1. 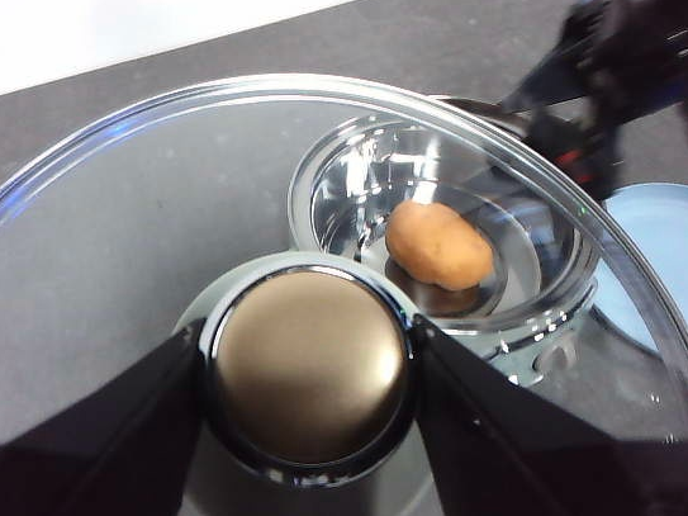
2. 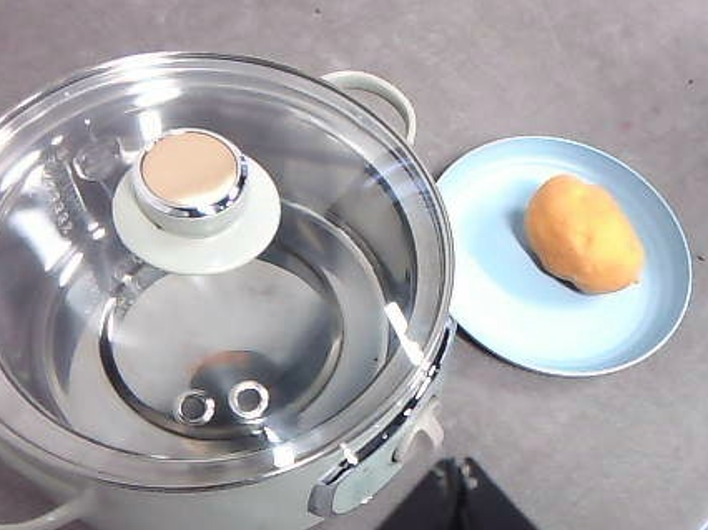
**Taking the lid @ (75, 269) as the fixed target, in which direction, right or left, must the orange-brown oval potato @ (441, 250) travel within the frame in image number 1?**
Left

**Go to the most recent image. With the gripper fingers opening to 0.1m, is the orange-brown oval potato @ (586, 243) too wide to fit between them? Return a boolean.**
False

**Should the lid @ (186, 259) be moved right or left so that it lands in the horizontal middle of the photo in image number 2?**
Right

